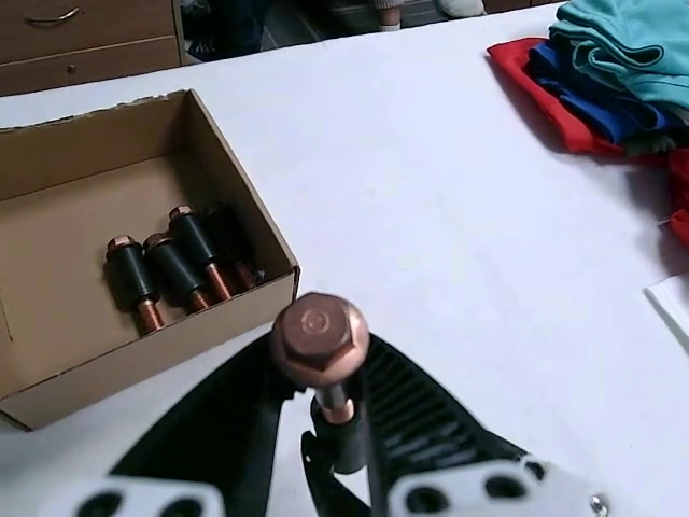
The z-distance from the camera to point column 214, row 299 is 30 cm.
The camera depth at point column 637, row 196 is 41 cm.
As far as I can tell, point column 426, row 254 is 35 cm from the camera.
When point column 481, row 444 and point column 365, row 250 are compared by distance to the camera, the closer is point column 481, row 444.
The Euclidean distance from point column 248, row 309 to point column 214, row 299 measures 3 cm.
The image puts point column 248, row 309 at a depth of 27 cm.
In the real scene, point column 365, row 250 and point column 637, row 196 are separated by 24 cm, point to point.
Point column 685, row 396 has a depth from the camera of 32 cm.
